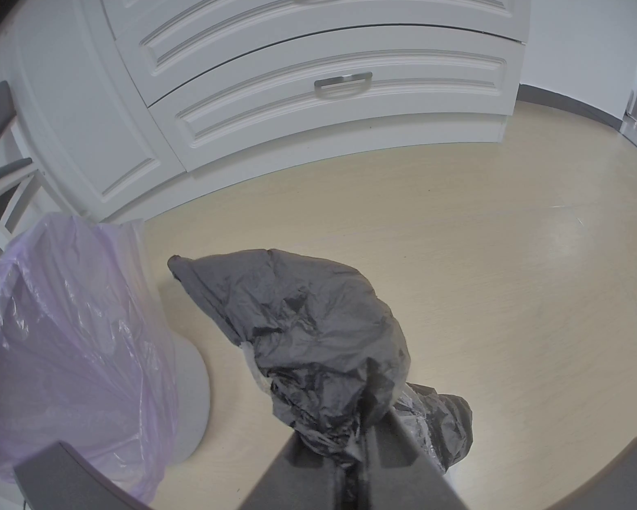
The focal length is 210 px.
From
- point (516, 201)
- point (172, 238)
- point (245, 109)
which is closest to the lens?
point (516, 201)

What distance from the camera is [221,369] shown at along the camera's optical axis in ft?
0.78

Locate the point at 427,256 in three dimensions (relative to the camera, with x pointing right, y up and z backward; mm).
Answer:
(144, 0, -257)

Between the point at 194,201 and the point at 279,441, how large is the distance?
0.59 metres

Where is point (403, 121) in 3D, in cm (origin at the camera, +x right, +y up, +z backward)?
(17.6, 29.6, -40.2)

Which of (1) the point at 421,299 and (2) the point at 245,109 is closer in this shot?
(1) the point at 421,299

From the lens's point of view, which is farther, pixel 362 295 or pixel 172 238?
pixel 172 238

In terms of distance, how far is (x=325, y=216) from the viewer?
356 mm

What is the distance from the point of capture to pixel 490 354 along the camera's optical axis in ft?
0.53

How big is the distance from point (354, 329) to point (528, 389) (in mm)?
241

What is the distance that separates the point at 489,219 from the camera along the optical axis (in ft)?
0.88

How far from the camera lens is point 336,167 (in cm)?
45.0

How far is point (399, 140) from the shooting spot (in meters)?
0.44

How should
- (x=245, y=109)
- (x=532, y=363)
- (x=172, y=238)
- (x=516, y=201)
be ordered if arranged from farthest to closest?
1. (x=172, y=238)
2. (x=245, y=109)
3. (x=516, y=201)
4. (x=532, y=363)

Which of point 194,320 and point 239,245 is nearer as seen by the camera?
point 194,320

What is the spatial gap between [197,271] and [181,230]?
506 millimetres

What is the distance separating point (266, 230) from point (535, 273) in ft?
1.40

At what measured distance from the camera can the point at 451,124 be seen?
390 mm

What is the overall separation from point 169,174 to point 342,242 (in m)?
0.49

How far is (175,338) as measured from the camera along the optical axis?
207mm

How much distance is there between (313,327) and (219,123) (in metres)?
0.50

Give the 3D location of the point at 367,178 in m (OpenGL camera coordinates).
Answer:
(0.094, 0.150, -0.397)

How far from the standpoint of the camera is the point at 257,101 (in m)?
0.37
